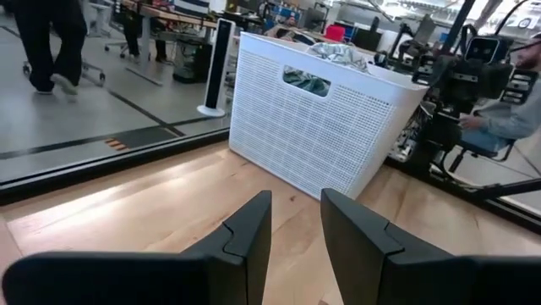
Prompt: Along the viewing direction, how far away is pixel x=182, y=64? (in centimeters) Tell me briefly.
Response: Pixel x=182, y=64 has a depth from the camera of 392.5 centimeters.

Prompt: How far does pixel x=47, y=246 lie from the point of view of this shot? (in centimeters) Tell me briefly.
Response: Pixel x=47, y=246 appears at a camera distance of 27.7 centimeters.

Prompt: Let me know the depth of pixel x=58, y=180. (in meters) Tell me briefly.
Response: The distance between the lens and pixel x=58, y=180 is 0.346 meters.

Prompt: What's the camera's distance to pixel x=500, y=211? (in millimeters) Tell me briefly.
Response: The estimated depth of pixel x=500, y=211 from the camera is 622 millimeters.

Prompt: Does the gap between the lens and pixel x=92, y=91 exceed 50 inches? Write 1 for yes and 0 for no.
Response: 1

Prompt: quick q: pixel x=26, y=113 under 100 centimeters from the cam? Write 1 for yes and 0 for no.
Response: 0

